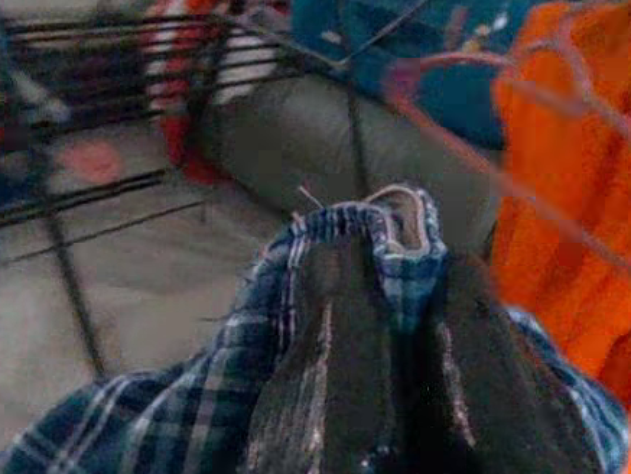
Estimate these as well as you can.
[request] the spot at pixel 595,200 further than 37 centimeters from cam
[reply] yep
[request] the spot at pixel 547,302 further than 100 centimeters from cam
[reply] nope
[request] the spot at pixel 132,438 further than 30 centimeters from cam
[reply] nope
